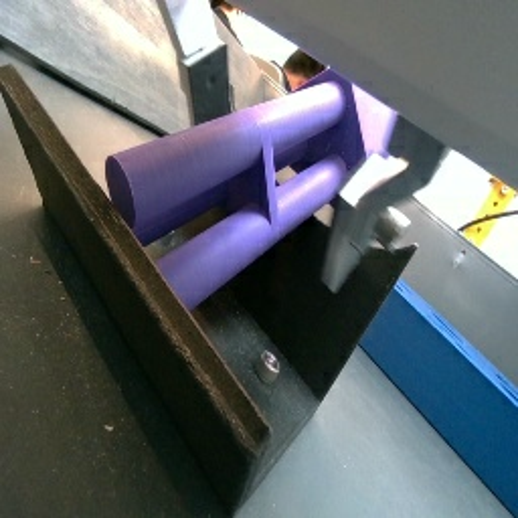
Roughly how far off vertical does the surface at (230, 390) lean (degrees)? 32
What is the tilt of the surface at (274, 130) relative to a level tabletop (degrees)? 53
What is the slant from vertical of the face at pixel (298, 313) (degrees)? 1
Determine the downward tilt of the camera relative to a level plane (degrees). 14
